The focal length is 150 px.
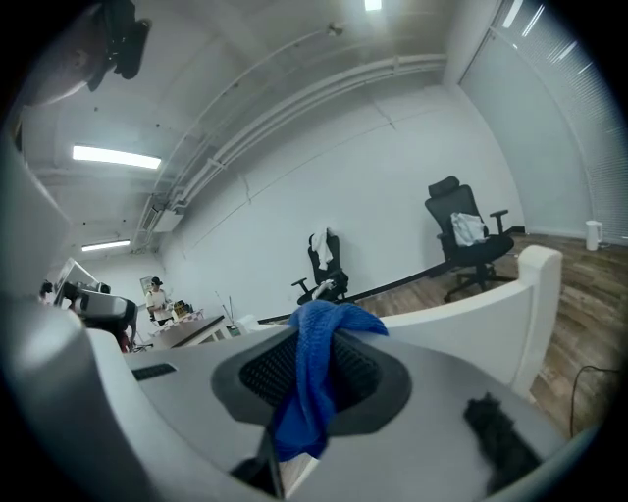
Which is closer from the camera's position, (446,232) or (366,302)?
(446,232)

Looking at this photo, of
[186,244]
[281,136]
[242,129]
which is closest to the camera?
[242,129]

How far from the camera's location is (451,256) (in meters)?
1.039

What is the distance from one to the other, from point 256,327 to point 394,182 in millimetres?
2155

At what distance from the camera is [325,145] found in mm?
1898

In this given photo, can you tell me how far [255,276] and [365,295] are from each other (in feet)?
6.097

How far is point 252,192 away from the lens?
7.629ft

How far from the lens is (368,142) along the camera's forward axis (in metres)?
1.726

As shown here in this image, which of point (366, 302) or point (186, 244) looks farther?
point (186, 244)

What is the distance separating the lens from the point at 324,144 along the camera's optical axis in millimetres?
1901

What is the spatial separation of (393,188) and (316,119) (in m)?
1.635

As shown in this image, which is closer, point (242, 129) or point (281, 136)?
point (242, 129)

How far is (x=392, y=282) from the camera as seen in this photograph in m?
1.901

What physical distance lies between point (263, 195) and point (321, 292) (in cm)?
180.0

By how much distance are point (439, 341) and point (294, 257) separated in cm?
220.5

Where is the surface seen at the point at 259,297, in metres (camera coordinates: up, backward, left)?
(-0.818, -2.546, 1.034)

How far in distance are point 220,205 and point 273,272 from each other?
1751 mm

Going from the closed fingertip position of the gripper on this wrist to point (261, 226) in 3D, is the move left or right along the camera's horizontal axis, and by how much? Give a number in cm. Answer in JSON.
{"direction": "left", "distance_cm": 89.7}

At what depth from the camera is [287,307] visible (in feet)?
7.933

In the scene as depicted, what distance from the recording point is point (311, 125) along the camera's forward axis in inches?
74.93

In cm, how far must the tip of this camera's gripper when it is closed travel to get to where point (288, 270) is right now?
224.9

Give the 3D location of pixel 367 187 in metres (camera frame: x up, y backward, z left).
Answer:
(0.875, -1.829, -0.687)

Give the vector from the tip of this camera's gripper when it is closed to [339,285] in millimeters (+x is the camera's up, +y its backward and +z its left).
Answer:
(-320, -1533, -266)

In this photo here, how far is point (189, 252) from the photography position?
3.055m

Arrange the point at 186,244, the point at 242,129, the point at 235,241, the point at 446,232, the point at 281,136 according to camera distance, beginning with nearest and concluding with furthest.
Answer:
the point at 446,232 → the point at 242,129 → the point at 281,136 → the point at 235,241 → the point at 186,244

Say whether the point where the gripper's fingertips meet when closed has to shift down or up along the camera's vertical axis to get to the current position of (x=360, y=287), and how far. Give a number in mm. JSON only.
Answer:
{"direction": "down", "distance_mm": 447}

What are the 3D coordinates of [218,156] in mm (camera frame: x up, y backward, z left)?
(1448, -1743, 1463)
